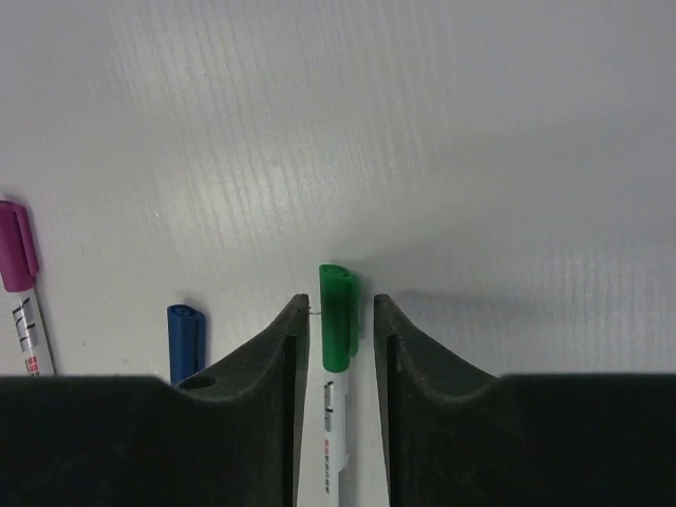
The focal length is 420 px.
Is the green cap at <339, 284> less than 2cm from the gripper's fingertips? yes
Is the purple cap at <19, 268> less than 10cm from the gripper's fingertips? no
Is the blue pen less than 10cm from the gripper's fingertips? yes
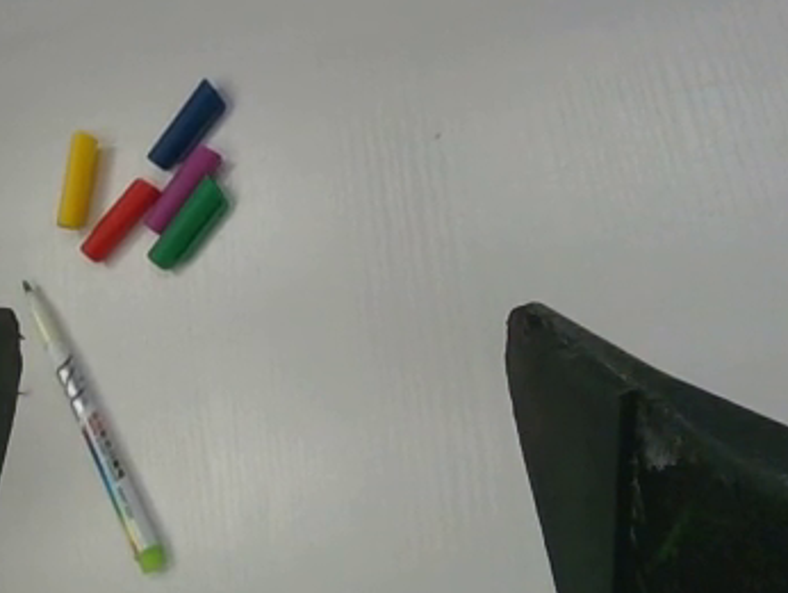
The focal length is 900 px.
Is the purple cap at <203, 160> less than 50cm from the gripper's fingertips? yes
Is the green cap at <203, 206> less than 53cm from the gripper's fingertips? yes
Is the green-ended pen at <133, 514> less than 50cm from the gripper's fingertips? yes
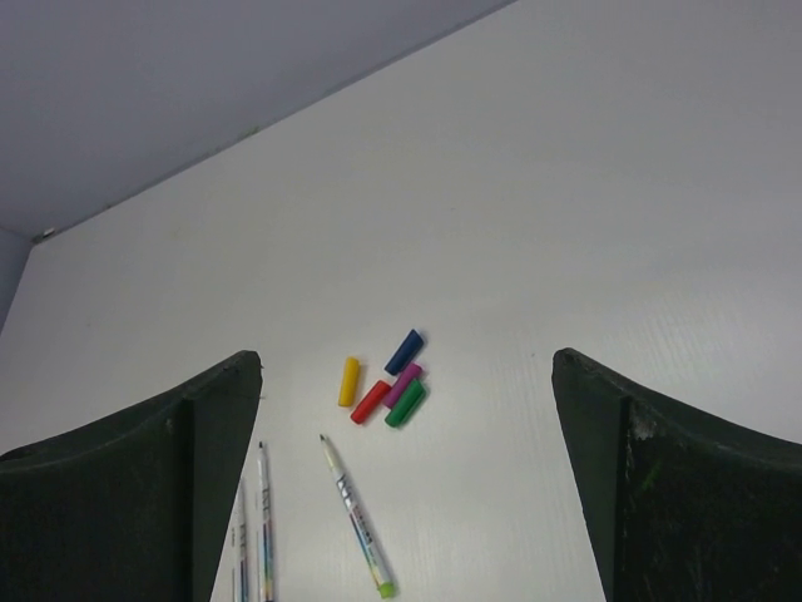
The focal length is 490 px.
Is the green-ended pen less than 20cm from the gripper's fingertips? no
Is the red cap at <380, 389> less than 14cm from the gripper's fingertips? no
Is the purple cap at <410, 373> less than 50cm from the gripper's fingertips? yes
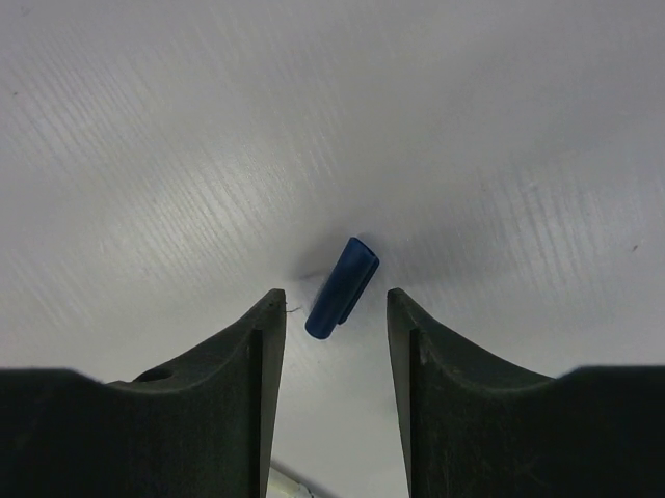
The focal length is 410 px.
Is the blue pen cap less than 3cm from the gripper's fingertips? yes
